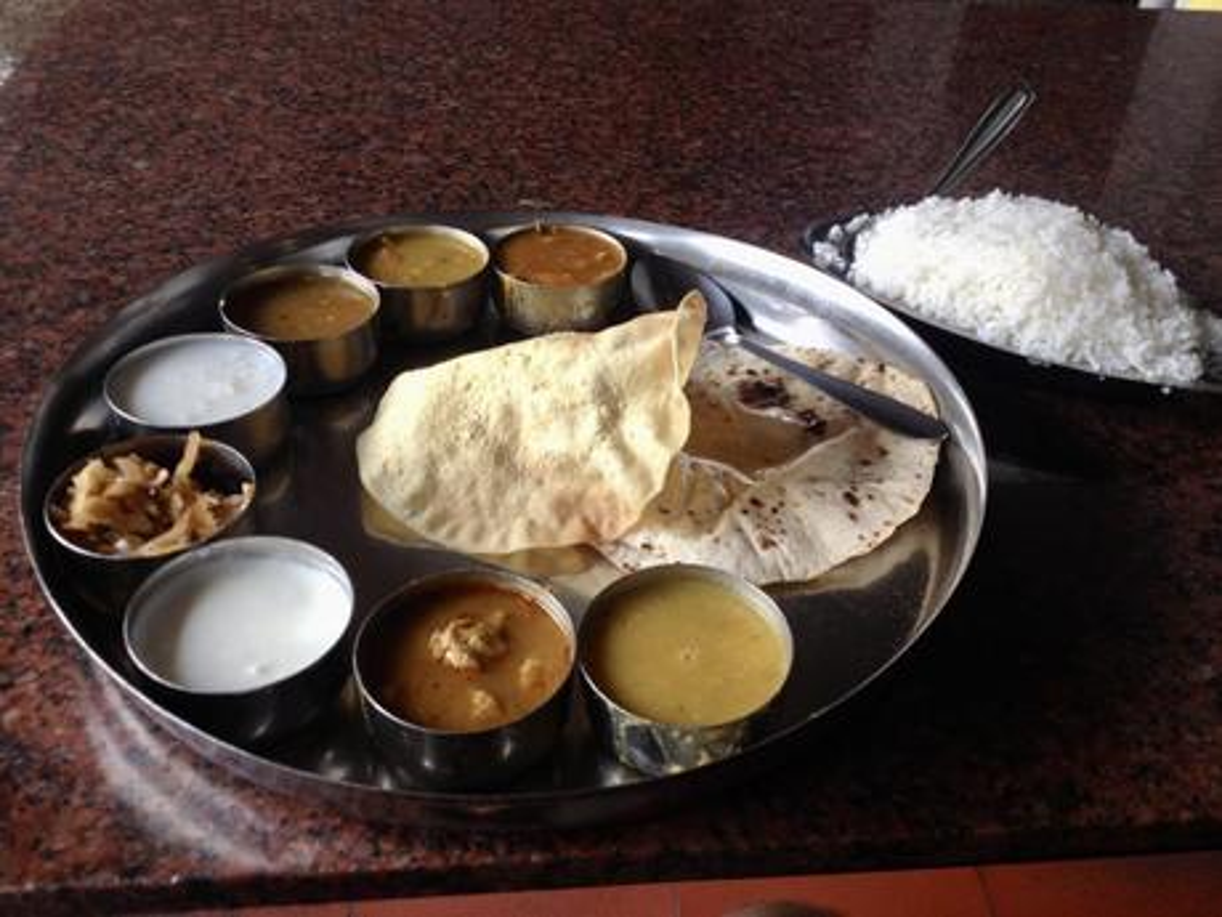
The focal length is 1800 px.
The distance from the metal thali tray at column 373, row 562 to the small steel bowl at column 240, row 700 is 103 millimeters.
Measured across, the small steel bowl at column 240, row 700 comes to 67 millimeters.
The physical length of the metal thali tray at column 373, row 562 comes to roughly 320 millimeters.
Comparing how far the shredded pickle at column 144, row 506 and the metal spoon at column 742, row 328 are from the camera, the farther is the metal spoon.
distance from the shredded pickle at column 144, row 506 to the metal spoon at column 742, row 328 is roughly 251 millimeters
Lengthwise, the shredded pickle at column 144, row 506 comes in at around 63 millimeters.
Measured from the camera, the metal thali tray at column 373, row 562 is 604 millimeters away.
